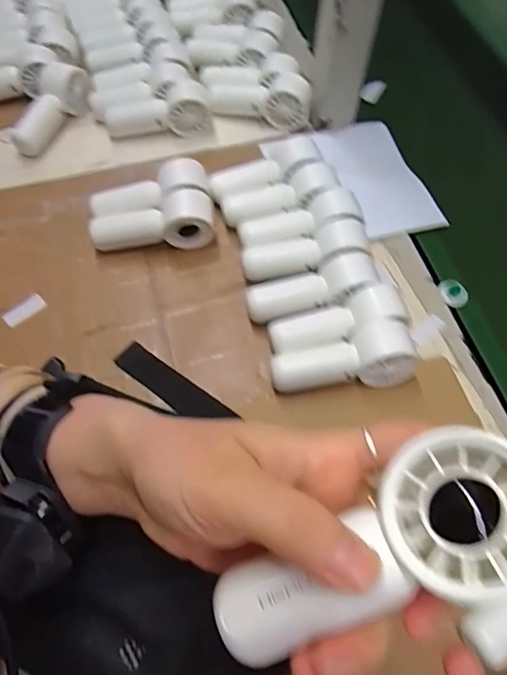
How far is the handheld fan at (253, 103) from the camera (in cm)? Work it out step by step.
Edges: (212, 111), (312, 95)
True size ~ 10.8 cm
Apparent size = sqrt((312 - 212)**2 + (111 - 95)**2) = 101 px
Focal length ~ 490 px
Distance = focal length * true size / apparent size = 490 * 10.8 / 101 = 52.4 cm
